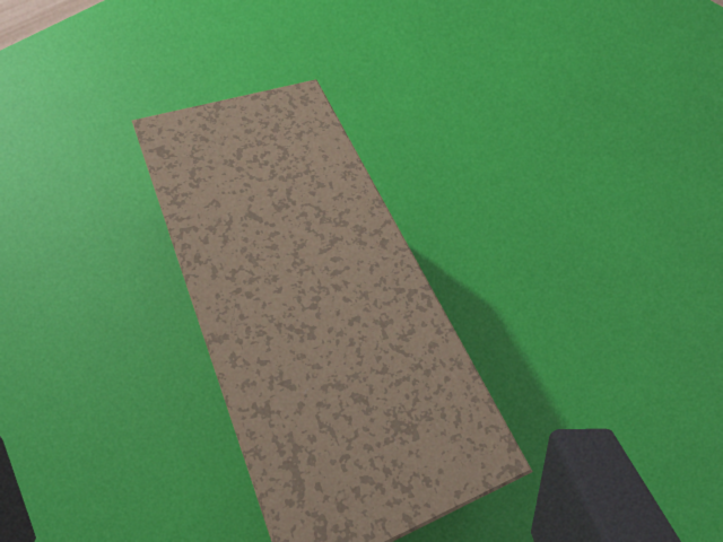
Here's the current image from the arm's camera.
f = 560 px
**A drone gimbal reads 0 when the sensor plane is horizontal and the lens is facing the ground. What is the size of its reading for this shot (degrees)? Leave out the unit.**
30

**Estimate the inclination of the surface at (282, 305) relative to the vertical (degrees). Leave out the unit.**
90

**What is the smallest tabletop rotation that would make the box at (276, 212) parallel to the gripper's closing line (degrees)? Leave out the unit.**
67

